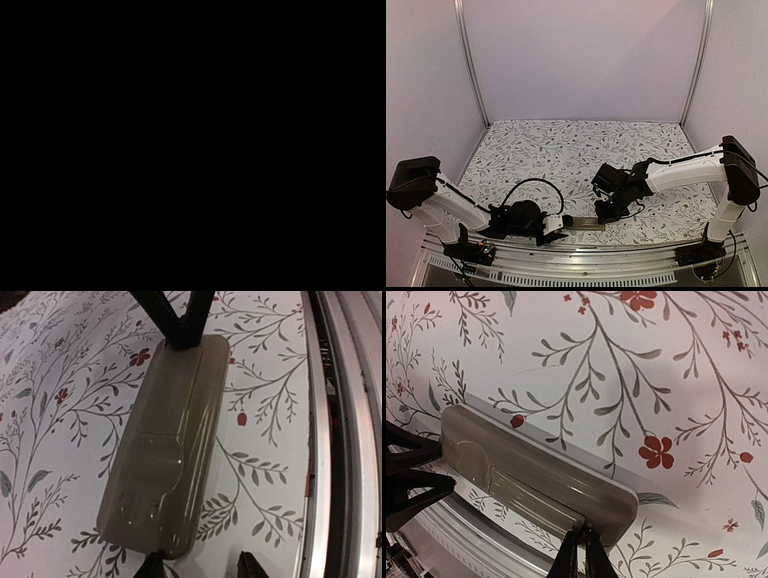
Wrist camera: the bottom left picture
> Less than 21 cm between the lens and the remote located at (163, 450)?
Yes
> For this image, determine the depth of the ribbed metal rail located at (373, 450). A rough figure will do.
11 cm
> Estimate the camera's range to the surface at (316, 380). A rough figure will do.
13 cm
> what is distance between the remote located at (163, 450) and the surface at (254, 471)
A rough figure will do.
5 cm
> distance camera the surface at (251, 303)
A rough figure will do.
18 cm
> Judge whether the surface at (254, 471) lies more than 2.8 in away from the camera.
Yes
